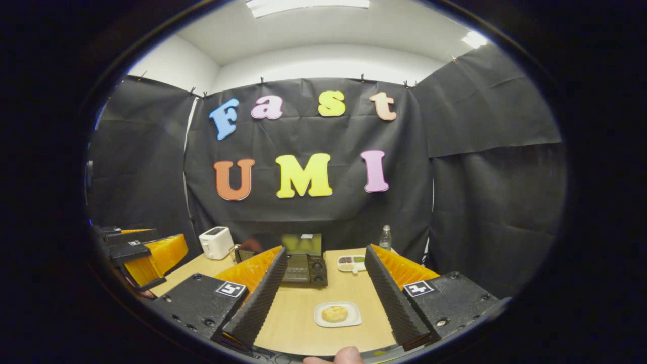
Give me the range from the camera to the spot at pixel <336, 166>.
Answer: 1052 millimeters
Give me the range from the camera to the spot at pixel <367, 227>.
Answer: 1016 millimeters
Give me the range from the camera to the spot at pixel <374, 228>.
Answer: 1017 millimeters
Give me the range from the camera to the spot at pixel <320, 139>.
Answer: 1069 millimeters
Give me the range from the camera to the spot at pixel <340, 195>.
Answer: 1026 millimeters
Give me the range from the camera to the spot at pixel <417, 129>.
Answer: 1074 millimeters
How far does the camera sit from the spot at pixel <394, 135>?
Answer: 1064 millimeters
